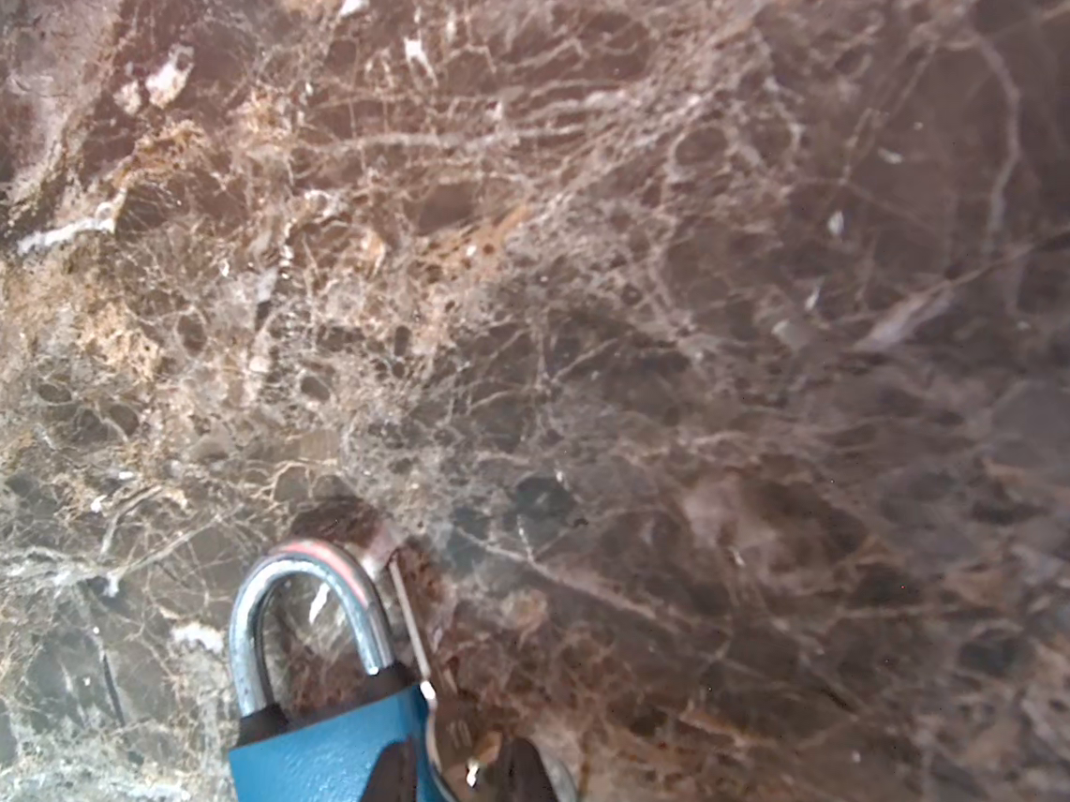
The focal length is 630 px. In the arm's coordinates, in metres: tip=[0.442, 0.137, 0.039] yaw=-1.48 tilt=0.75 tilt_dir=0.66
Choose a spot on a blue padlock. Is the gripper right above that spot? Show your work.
Blue padlock: pixel (329, 794)
Where the gripper would land: (497, 729)
Offset right in the picture ≈ -0.025 m
Offset up in the picture ≈ -0.009 m
Picture right, in the arm's axes = (cos(yaw), sin(yaw)) = (cos(-1.48), sin(-1.48)) = (0.091, -0.996)
Picture up, in the arm's axes = (-sin(yaw), cos(yaw)) = (0.996, 0.091)
Move = offset right · picture right + offset up · picture up = -0.025 · (0.091, -0.996) + (-0.009) · (0.996, 0.091) = (-0.011, 0.024) m
Target = tip + move = (0.442, 0.137) + (-0.011, 0.024) = (0.431, 0.161) m
Length of the move = √((-0.011)² + 0.024²) = 0.026 m
Lined up (within 0.02 m)? 0.026 ≥ 0.02, so no
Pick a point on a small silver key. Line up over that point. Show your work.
Small silver key: pixel (457, 761)
Where the gripper would land: (497, 729)
Offset right in the picture ≈ -0.005 m
Offset up in the picture ≈ -0.005 m
Picture right, in the arm's axes = (cos(yaw), sin(yaw)) = (cos(-1.48), sin(-1.48)) = (0.091, -0.996)
Picture up, in the arm's axes = (-sin(yaw), cos(yaw)) = (0.996, 0.091)
Move = offset right · picture right + offset up · picture up = -0.005 · (0.091, -0.996) + (-0.005) · (0.996, 0.091) = (-0.005, 0.005) m
Target = tip + move = (0.442, 0.137) + (-0.005, 0.005) = (0.437, 0.142) m
Length of the move = √((-0.005)² + 0.005²) = 0.007 m
Lined up before moving (within 0.02 m)? 0.007 < 0.02, so yes
